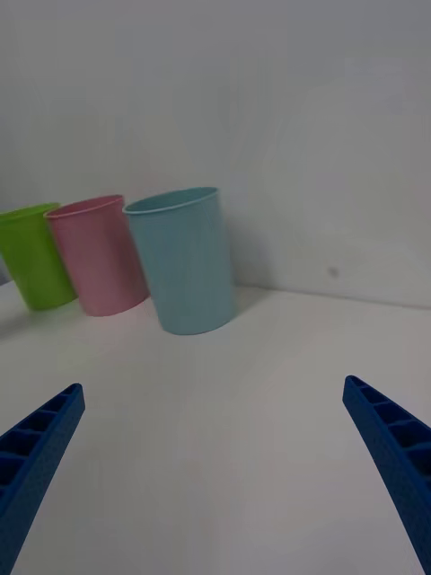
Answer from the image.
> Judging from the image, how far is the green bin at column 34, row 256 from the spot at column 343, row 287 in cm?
roughly 63.0 cm
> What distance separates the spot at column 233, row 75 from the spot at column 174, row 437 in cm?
roughly 50.9 cm
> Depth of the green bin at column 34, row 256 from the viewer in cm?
roughly 76.0 cm
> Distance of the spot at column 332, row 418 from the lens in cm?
roughly 36.5 cm
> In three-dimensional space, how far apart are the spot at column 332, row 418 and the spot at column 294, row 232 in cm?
roughly 31.7 cm
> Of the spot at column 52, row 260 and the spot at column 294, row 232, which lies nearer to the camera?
the spot at column 294, row 232
